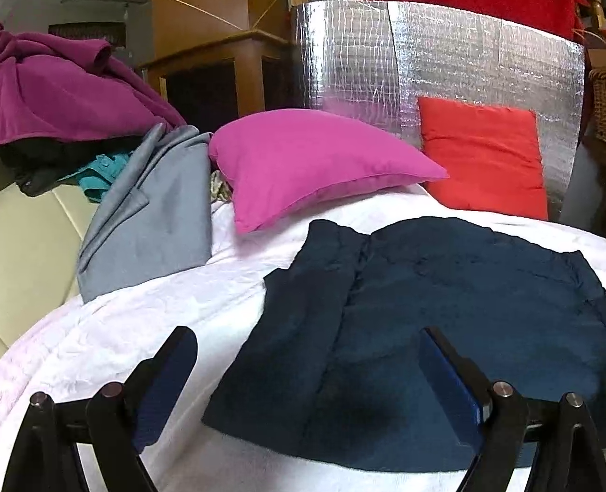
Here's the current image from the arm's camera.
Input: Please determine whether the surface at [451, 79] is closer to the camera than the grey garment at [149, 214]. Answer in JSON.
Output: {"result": false}
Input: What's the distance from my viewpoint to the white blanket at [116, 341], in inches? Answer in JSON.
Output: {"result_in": 12.5}
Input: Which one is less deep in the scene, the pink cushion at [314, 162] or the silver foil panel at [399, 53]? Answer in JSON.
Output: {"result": "pink cushion"}
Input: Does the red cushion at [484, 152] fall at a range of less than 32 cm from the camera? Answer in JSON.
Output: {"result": false}
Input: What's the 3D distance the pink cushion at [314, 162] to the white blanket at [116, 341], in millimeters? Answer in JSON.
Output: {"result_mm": 393}
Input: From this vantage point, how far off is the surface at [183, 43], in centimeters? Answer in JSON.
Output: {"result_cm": 67.8}
